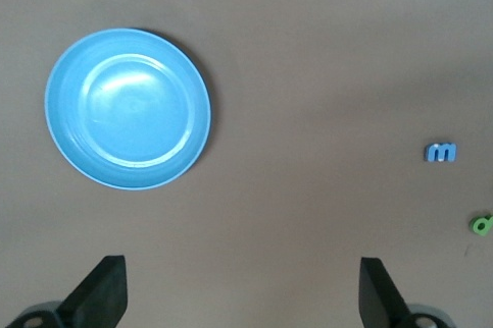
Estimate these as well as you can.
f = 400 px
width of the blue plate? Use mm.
197 mm
